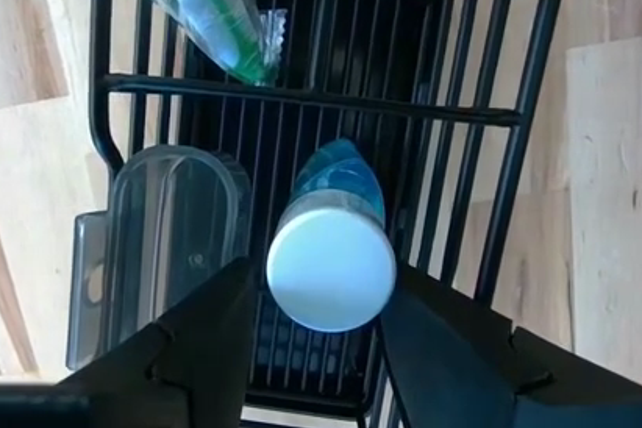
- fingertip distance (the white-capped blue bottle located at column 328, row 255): 2.5 cm
